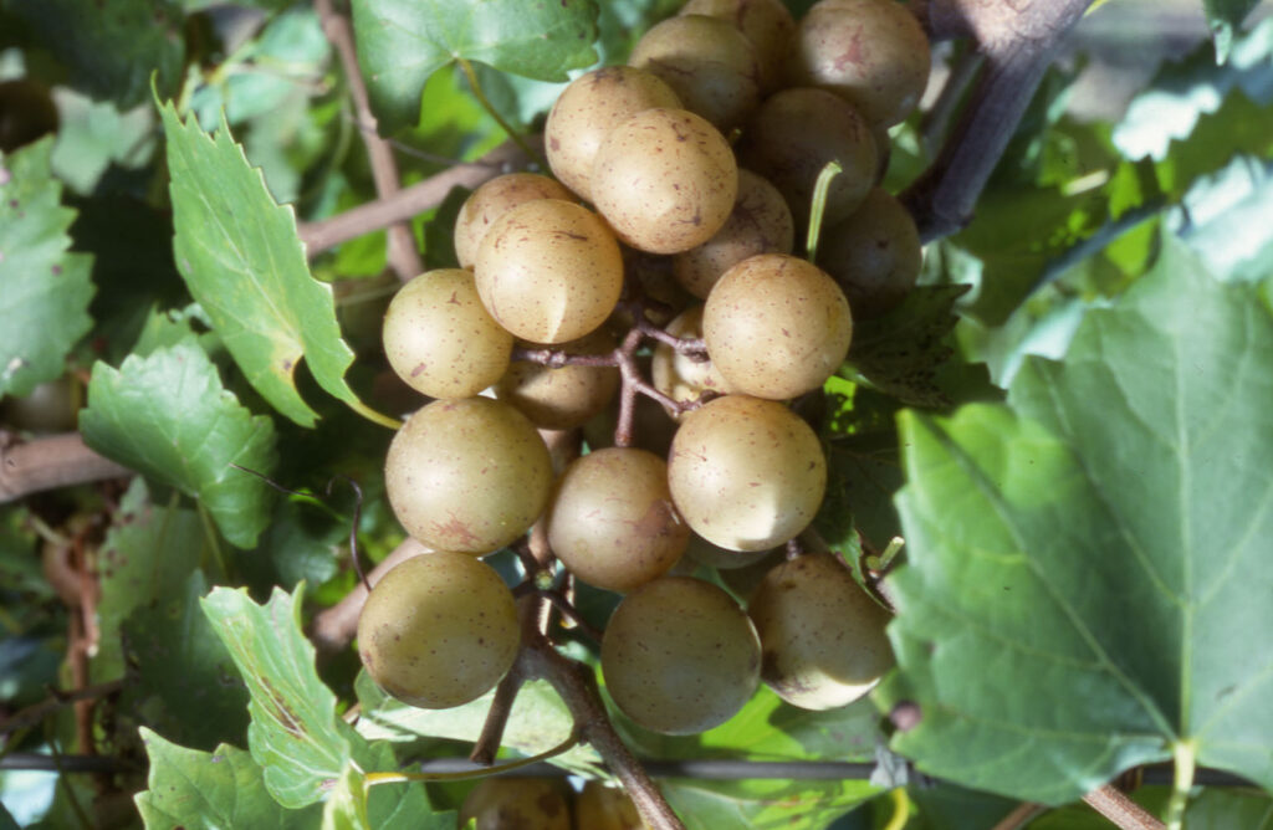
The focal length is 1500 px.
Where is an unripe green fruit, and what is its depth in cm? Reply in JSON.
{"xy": [438, 630], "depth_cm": 21.8}
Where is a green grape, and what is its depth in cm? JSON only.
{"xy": [468, 475], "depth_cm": 22.0}
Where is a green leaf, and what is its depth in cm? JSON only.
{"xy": [252, 271], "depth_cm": 25.5}
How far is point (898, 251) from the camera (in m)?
0.25
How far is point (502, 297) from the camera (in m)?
0.22
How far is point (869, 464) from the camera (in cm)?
25.0
